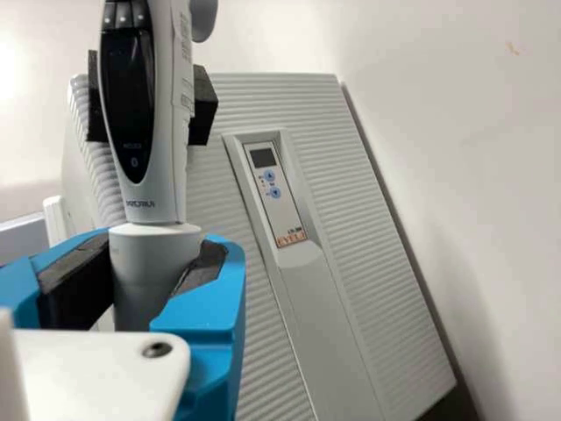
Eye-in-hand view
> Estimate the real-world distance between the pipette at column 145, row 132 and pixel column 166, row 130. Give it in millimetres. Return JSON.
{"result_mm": 6}
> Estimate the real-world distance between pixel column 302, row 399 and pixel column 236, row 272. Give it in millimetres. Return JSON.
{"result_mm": 301}
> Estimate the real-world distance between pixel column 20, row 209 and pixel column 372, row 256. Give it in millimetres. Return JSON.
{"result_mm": 846}
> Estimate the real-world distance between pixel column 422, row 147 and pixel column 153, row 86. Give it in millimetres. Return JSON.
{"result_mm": 382}
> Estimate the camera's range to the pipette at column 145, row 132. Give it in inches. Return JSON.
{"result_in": 4.2}
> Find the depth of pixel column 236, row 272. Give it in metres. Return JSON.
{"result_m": 0.102}
